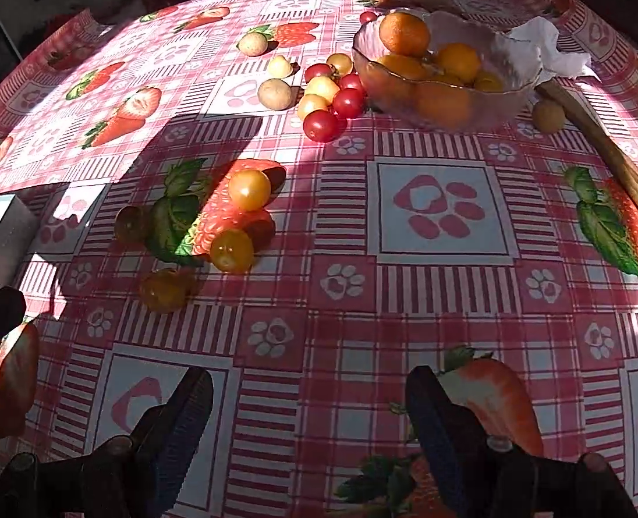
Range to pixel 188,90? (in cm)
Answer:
28.0 centimeters
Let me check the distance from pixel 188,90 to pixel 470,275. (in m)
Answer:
0.273 meters
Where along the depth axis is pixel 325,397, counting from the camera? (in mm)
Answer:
133 millimeters
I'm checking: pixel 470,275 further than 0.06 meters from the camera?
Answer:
yes
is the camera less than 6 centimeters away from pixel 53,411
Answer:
no
